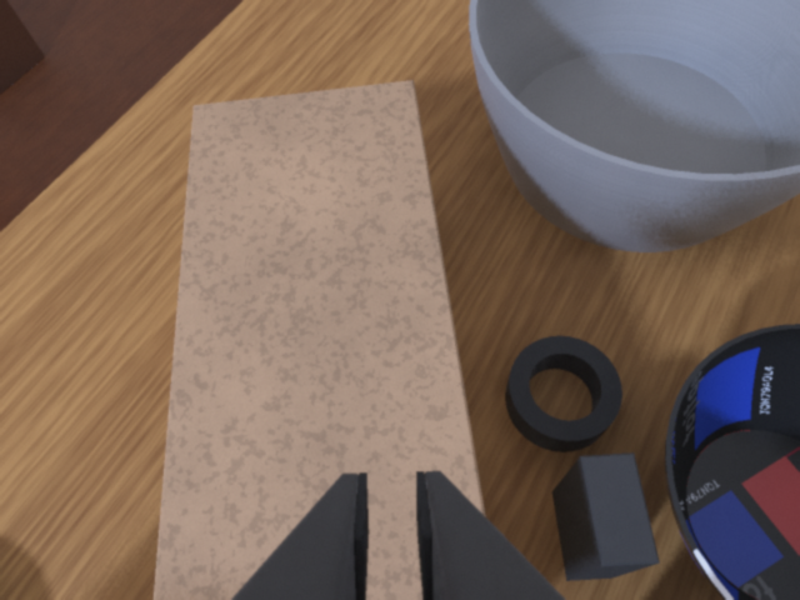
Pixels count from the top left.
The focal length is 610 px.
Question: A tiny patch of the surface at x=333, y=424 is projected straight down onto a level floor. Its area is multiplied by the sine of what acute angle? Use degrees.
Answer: 90

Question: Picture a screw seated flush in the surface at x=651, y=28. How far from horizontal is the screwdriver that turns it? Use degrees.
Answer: 19

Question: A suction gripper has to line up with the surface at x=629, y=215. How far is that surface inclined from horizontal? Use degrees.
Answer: 74

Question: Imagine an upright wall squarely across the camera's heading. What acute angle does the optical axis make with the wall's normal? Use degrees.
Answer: 61

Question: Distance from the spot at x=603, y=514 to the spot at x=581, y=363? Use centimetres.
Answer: 9

